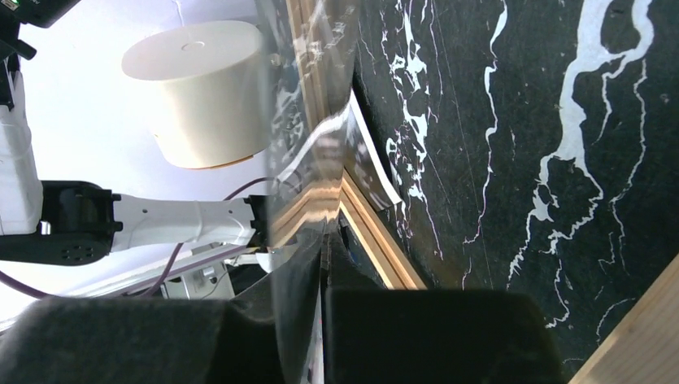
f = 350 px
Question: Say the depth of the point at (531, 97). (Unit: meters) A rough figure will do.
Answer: ~0.12 m.

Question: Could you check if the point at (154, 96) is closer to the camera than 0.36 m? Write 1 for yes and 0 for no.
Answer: 0

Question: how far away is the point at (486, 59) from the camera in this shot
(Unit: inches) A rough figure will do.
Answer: ~5 in.

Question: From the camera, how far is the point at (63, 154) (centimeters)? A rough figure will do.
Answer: ~72 cm.

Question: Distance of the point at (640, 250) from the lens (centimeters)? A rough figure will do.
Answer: ~10 cm.

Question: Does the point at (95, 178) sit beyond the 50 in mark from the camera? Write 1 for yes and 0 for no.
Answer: 0

